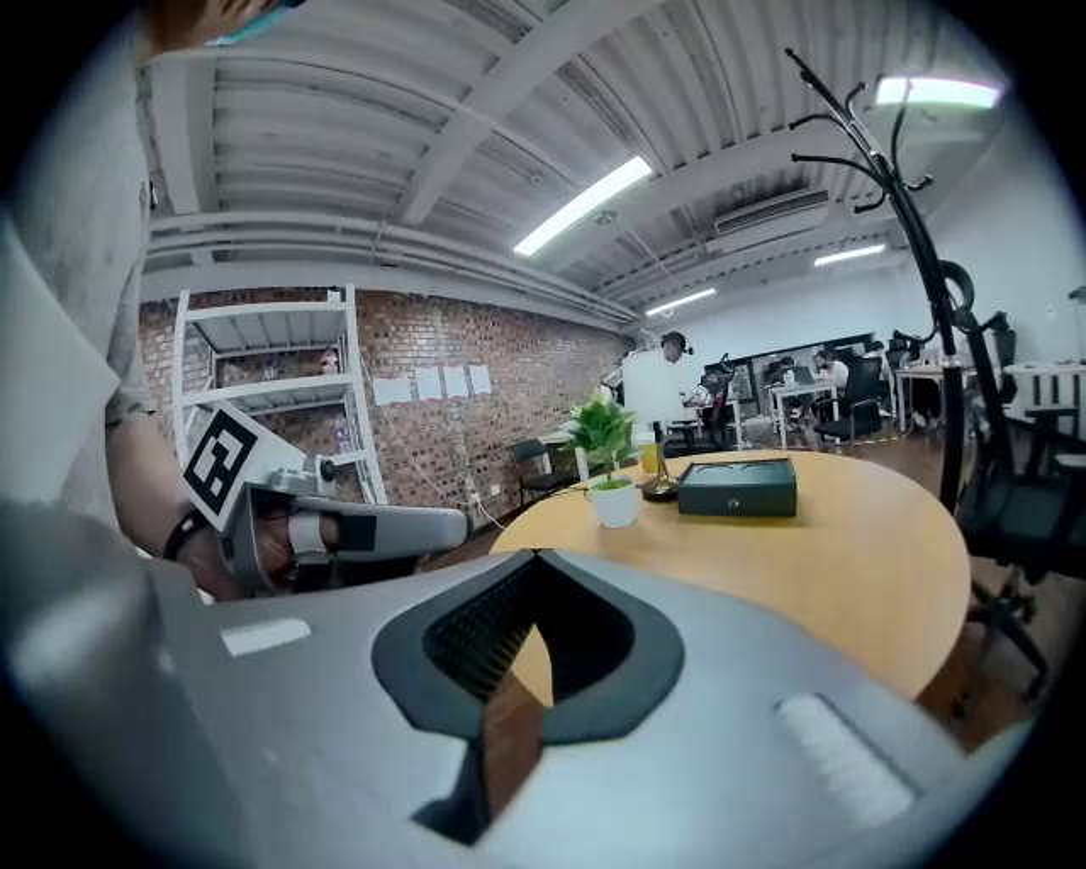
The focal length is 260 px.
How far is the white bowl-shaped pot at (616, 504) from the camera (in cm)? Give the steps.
Real span ≈ 9.8 cm
Edges: (593, 502), (637, 502)
Span in pixels = 637 - 593 = 44 px
Depth = focal length × real span / span in pixels = 260 × 9.8 / 44 = 57.9 cm
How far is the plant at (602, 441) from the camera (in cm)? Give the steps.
Real span ≈ 13.8 cm
Edges: (567, 441), (630, 441)
Span in pixels = 630 - 567 = 63 px
Depth = focal length × real span / span in pixels = 260 × 13.8 / 63 = 57.0 cm
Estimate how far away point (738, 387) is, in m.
4.461
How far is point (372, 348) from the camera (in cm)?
185.9
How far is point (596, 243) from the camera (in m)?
2.322
